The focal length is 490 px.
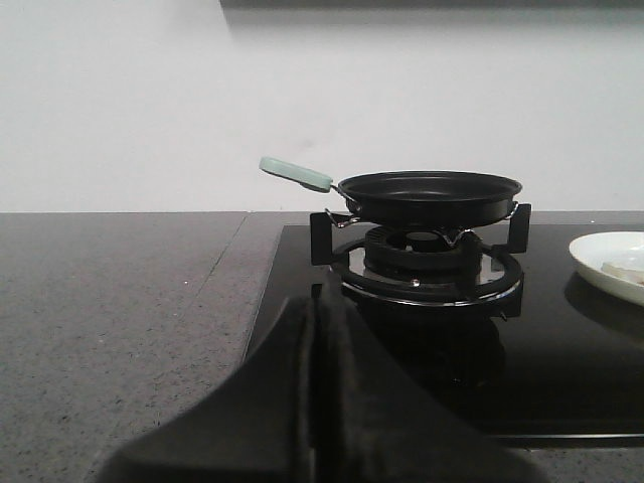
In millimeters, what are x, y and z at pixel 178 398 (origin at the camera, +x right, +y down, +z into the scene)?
(-85, 106, 291)

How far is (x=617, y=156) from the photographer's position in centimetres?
73.2

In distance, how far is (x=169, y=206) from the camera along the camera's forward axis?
0.749 metres

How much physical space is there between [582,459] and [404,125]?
537 millimetres

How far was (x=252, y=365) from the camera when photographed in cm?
8.7

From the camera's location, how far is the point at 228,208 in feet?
2.462

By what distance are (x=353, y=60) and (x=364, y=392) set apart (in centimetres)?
65.9

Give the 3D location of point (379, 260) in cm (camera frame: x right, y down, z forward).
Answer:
(5.1, 3.7, 44.6)

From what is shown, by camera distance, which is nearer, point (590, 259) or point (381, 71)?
point (590, 259)

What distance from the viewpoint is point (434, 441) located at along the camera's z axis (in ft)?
0.209

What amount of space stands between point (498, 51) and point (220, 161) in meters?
0.422

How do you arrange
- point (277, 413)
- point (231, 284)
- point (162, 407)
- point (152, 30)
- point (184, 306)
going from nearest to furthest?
point (277, 413) < point (162, 407) < point (184, 306) < point (231, 284) < point (152, 30)

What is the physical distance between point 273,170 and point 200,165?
37.1cm

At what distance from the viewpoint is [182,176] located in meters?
0.735

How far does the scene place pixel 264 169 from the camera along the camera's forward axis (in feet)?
1.284

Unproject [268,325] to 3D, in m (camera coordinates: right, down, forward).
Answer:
(-0.042, 0.081, 0.374)

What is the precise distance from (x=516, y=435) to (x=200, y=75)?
0.600 metres

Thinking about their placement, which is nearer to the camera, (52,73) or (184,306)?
(184,306)

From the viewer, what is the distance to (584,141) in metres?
0.725

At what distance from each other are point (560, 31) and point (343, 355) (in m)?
0.727

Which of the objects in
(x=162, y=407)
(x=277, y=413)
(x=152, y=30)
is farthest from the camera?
(x=152, y=30)

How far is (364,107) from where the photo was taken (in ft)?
2.320
